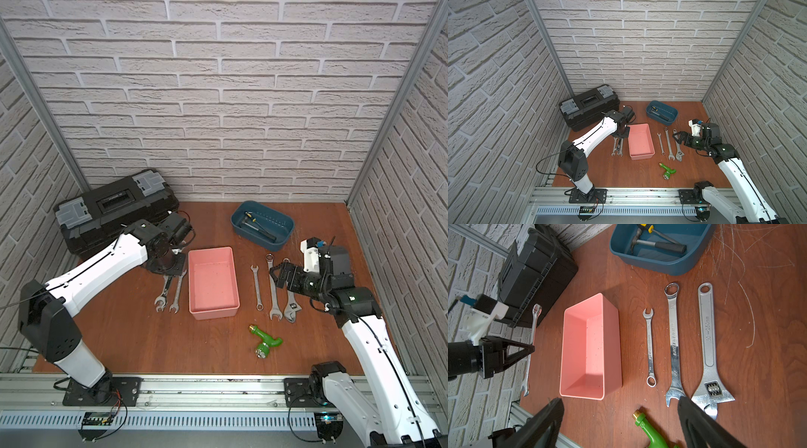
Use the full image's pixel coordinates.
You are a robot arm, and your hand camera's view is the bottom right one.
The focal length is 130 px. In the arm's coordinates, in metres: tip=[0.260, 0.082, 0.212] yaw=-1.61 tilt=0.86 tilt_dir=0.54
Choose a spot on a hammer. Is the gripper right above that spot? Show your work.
Hammer: pixel (659, 243)
Spot straight below the gripper: (675, 381)
Error right in the image ≈ -0.011 m
Error up in the image ≈ 0.319 m
Image right, in the arm's axes = (cos(yaw), sin(yaw)) = (cos(-1.61), sin(-1.61)) = (-0.039, -0.999)
Image up, in the arm's axes = (-sin(yaw), cos(yaw)) = (0.999, -0.039)
Move = error right × image right + error up × image up = -0.011 × (-0.039, -0.999) + 0.319 × (0.999, -0.039) = (0.319, -0.001) m
Goal = tip + move = (0.260, 0.082) + (0.319, -0.001) = (0.579, 0.081) m
Distance to move = √(0.319² + (-0.001)²) = 0.319 m
Lined up (within 0.02 m)? 0.319 ≥ 0.02, so no
